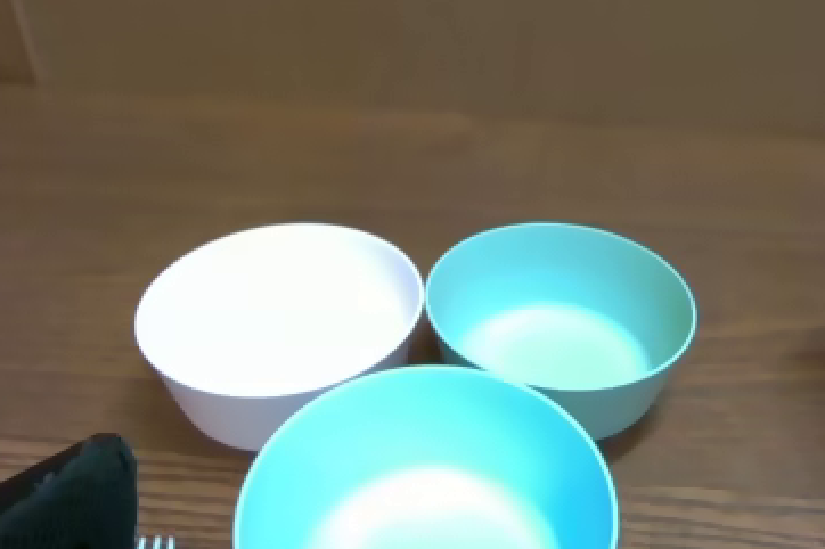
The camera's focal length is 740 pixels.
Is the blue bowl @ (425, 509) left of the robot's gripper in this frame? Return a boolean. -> True
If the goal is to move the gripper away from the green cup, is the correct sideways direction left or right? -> Left
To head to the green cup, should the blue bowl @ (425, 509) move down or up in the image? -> Up
